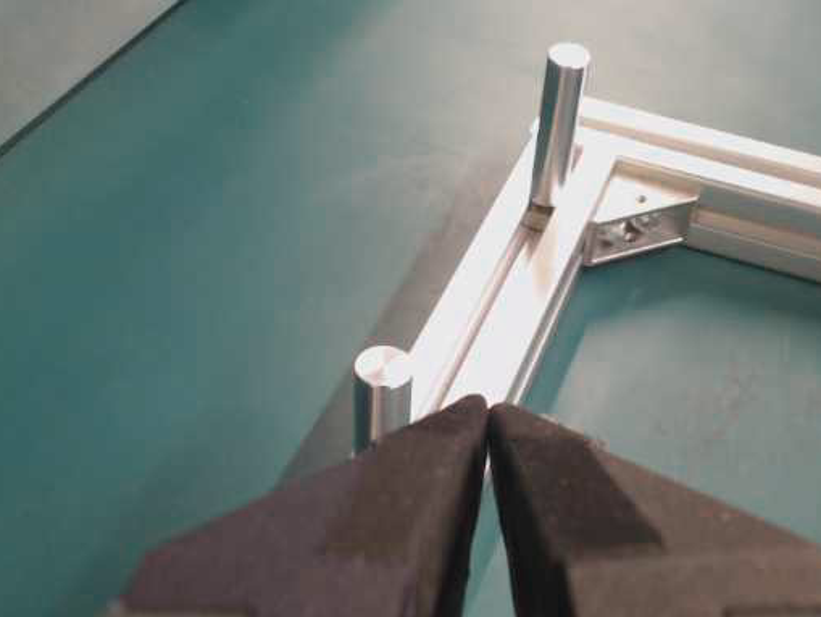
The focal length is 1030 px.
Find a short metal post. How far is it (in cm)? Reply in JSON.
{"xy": [381, 370], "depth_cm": 20.7}
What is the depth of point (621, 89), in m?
0.45
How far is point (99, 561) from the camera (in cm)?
26.9
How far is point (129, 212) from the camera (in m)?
0.37
